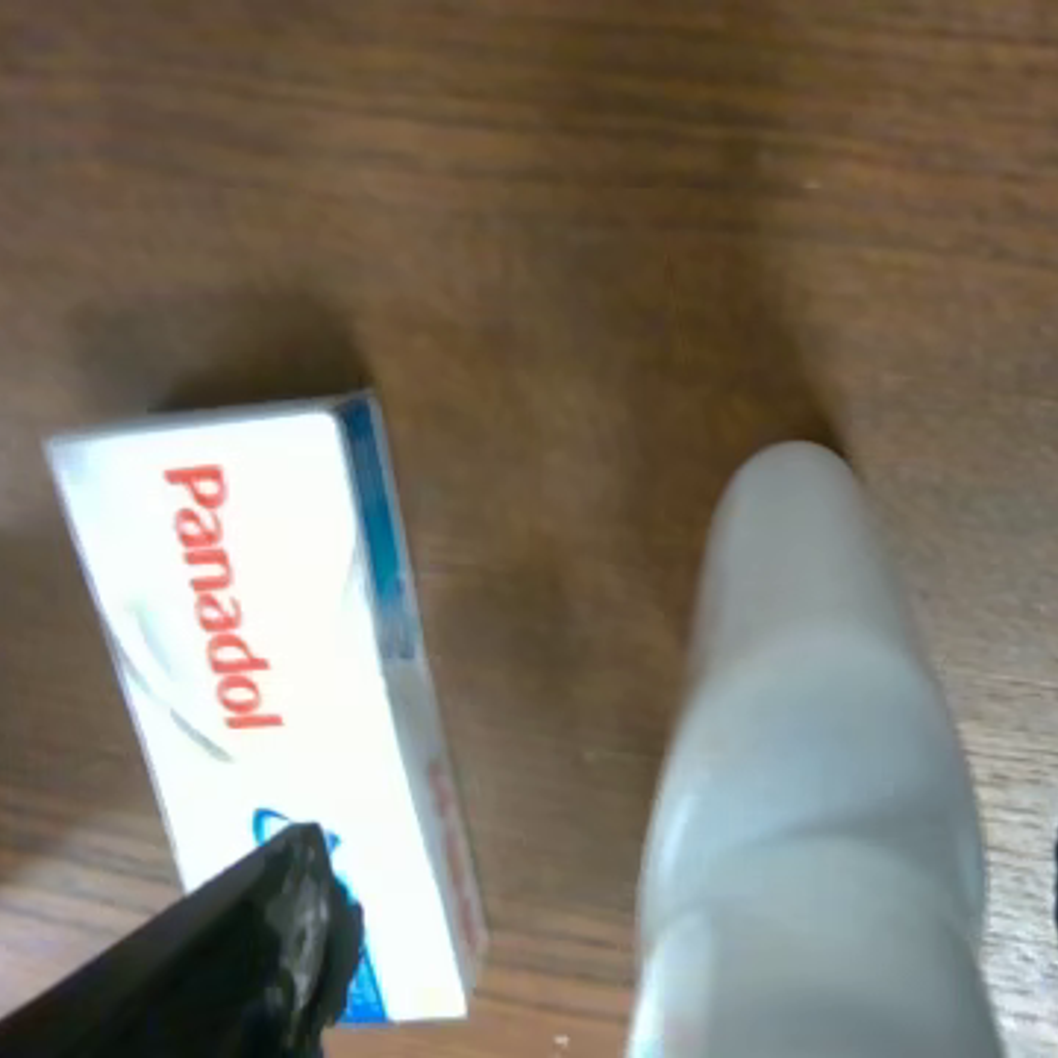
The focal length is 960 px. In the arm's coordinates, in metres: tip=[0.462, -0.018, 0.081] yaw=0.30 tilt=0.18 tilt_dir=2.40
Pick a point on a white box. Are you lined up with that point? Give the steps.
White box: at (230, 504)
Spot straight below the gripper: (701, 584)
Error right in the image ≈ -0.076 m
Error up in the image ≈ 0.020 m
Image right, in the arm's axes = (cos(yaw), sin(yaw)) = (cos(0.30), sin(0.30)) = (0.955, 0.296)
Image up, in the arm's axes = (-sin(yaw), cos(yaw)) = (-0.296, 0.955)
Move = error right · image right + error up · image up = -0.076 · (0.955, 0.296) + 0.020 · (-0.296, 0.955) = (-0.078, -0.003) m
Target = tip + move = (0.462, -0.018) + (-0.078, -0.003) = (0.384, -0.021) m
Distance to move = √((-0.078)² + (-0.003)²) = 0.078 m
Lined up (within 0.02 m)? 0.078 ≥ 0.02, so no
